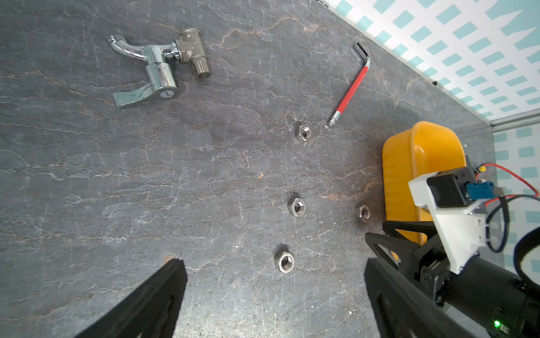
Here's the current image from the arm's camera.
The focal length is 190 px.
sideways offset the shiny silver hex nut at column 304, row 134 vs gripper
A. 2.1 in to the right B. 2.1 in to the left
A
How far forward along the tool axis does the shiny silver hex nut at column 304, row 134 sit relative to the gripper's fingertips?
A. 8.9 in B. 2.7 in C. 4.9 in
A
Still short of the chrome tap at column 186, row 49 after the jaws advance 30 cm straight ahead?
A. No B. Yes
A
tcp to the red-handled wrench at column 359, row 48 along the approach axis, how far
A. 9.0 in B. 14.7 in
B
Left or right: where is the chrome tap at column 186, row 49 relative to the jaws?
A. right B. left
B
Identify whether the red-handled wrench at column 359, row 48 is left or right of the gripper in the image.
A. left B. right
B
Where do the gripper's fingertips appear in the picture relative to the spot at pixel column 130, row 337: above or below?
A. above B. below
A
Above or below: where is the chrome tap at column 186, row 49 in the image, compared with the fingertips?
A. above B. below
A
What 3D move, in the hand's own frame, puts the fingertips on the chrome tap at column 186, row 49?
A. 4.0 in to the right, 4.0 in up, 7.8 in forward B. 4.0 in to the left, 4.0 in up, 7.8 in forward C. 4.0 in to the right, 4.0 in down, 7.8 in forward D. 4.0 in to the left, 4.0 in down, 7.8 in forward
B
